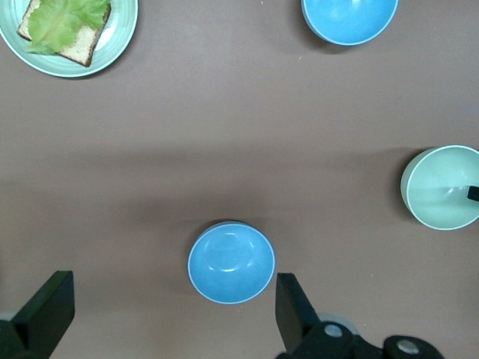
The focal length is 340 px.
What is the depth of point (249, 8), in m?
0.50
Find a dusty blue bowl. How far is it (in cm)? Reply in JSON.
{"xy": [230, 261], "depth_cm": 57.0}
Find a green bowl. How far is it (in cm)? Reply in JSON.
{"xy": [444, 187], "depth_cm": 56.6}
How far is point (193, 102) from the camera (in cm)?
52.5
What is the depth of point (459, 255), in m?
0.60
